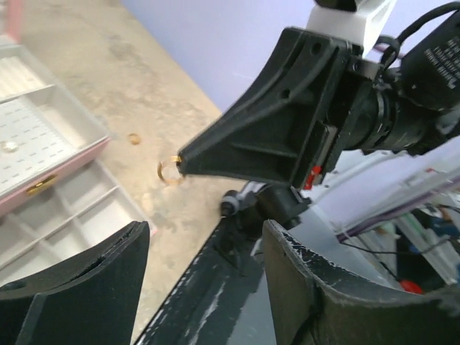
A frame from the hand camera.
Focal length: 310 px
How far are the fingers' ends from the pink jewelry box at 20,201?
10.9 in.

